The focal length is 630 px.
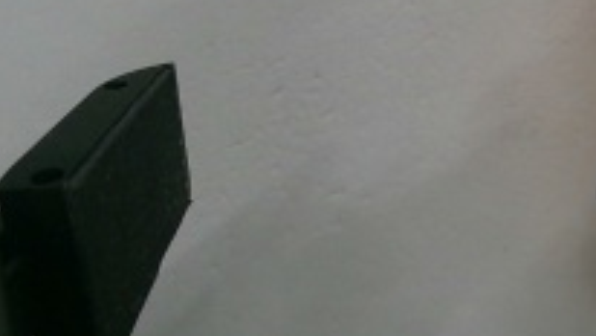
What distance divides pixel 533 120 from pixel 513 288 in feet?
0.12

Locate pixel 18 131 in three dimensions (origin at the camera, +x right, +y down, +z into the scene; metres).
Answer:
(-0.059, -0.008, 0.140)

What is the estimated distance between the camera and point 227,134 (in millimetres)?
135

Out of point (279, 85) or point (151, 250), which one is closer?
point (151, 250)

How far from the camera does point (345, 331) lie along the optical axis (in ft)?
0.39

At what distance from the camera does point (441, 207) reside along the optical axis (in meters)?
0.12

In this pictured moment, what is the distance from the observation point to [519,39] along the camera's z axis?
13.8 cm

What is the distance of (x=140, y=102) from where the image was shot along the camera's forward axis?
3.56 inches

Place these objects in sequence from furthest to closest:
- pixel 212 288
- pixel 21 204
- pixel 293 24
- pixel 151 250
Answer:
pixel 293 24 > pixel 212 288 > pixel 151 250 > pixel 21 204

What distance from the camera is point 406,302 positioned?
0.389 ft

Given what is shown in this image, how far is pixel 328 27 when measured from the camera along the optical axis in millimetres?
144

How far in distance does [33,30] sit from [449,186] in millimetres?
102

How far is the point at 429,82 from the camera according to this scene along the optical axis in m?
0.14

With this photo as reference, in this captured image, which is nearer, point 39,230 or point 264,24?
point 39,230

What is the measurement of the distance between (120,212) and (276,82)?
6.3 centimetres

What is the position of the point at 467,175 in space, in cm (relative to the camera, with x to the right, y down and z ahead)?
(3.5, 0.1, 12.7)

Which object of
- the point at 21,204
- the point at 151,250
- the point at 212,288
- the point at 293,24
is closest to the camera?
the point at 21,204

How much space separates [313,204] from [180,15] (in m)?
0.06

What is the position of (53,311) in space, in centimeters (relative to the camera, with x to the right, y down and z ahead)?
(-2.9, 1.7, 7.8)

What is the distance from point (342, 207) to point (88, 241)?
0.199ft

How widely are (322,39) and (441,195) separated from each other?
0.04m

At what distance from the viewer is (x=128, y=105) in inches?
3.50

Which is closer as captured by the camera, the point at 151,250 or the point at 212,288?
the point at 151,250
